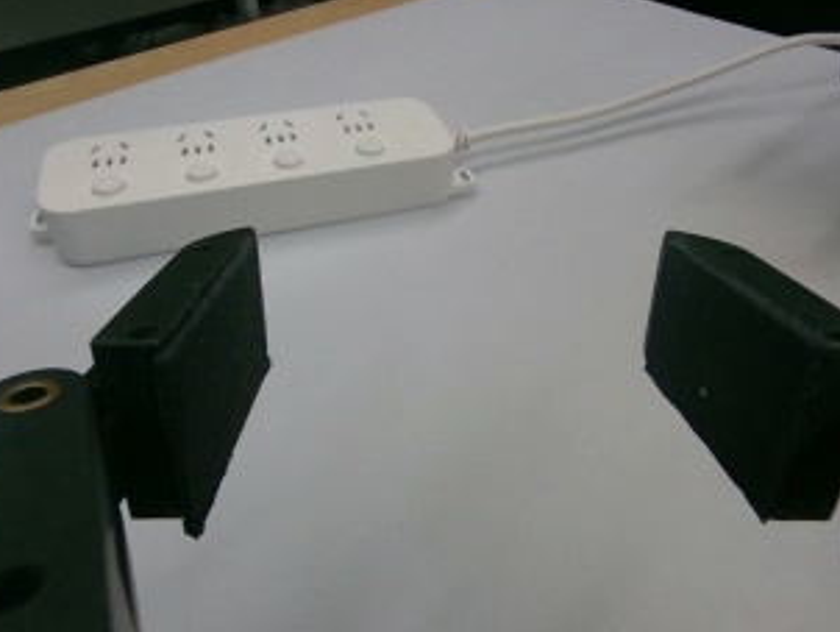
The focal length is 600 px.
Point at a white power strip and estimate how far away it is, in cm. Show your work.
Position in the image: (143, 190)
Edge pixels: (36, 209), (453, 139)
Size in pixels = sqrt((453 - 36)^2 + (209 - 139)^2) = 423 px
Actual size ≈ 20.1 cm
Distance = focal length * actual size / size in pixels = 600 * 20.1 / 423 = 28.5 cm
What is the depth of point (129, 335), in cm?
7.4
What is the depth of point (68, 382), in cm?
7.4
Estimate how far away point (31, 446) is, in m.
0.064
